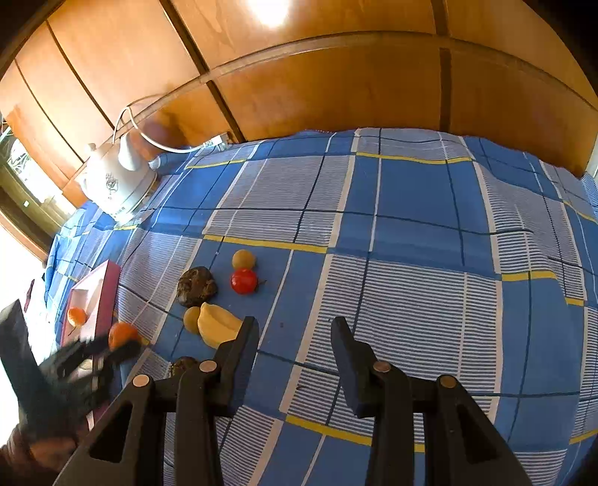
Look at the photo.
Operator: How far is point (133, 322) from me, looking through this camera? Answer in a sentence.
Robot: The camera is separated from point (133, 322) by 23.4 centimetres.
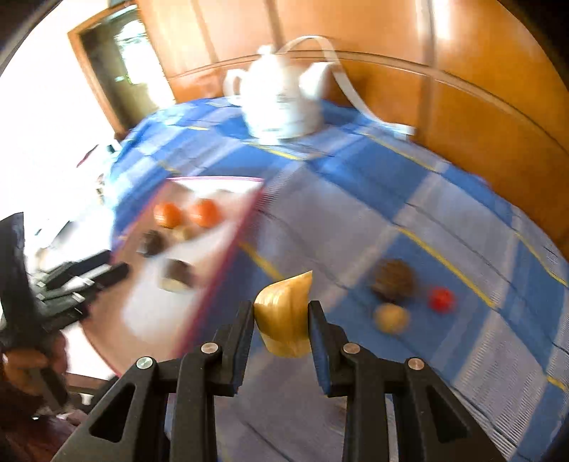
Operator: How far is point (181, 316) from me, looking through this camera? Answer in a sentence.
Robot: The camera is separated from point (181, 316) by 22.3 centimetres.
